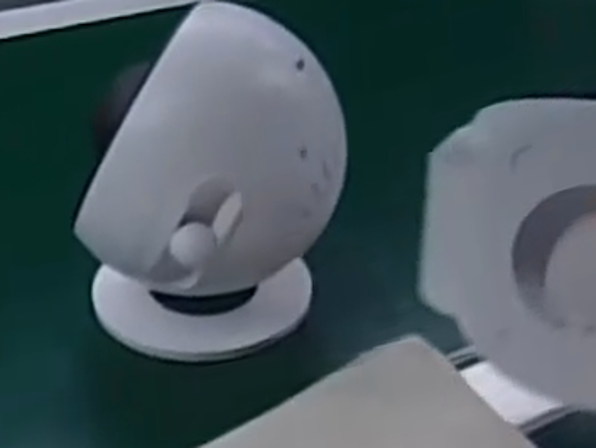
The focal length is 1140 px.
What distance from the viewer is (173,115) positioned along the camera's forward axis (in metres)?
0.412

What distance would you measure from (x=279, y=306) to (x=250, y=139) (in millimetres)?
104

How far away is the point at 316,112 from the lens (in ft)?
1.423

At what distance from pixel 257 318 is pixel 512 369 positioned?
149 mm

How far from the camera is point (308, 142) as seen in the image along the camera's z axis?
423 millimetres

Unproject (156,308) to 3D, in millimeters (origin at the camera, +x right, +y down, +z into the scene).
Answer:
(-59, 35, 484)

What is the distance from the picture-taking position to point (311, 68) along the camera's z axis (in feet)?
1.445

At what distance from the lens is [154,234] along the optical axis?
417 mm

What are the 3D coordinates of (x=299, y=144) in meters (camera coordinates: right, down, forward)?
(0.001, -0.029, 0.420)

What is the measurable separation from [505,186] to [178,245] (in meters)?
0.130

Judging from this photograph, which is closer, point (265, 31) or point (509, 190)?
point (509, 190)

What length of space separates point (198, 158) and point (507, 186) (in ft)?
0.397

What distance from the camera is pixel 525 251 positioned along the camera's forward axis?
13.78 inches

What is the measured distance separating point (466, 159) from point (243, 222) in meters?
0.098

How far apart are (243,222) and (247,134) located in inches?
1.27

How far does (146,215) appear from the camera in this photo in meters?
0.417

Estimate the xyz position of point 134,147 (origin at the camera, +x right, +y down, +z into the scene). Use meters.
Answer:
(-0.059, -0.028, 0.414)

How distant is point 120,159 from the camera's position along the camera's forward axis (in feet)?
1.362

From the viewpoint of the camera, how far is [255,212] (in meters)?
0.419
